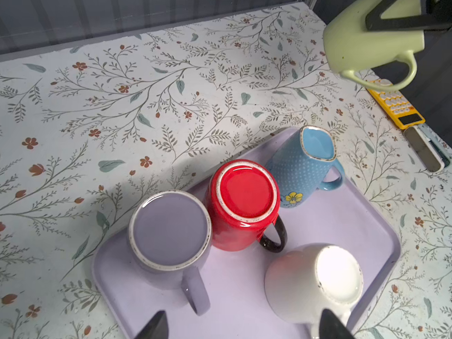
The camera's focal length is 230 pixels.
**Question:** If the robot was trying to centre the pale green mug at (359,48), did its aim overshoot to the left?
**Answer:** yes

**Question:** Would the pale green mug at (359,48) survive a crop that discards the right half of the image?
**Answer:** no

